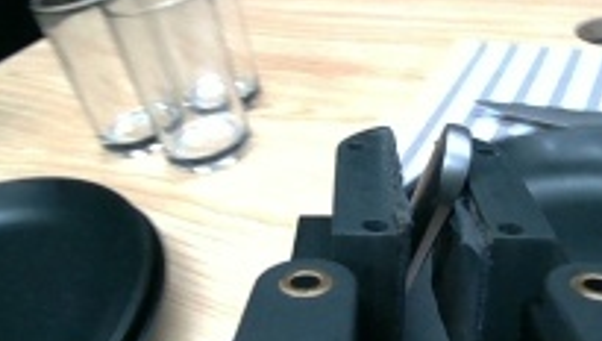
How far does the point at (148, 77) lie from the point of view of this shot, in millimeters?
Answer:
377 mm
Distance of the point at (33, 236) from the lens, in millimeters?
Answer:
353 mm
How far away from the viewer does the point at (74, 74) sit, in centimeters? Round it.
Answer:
42 cm
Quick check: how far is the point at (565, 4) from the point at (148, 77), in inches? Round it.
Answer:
13 in
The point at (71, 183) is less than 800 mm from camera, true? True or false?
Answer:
True
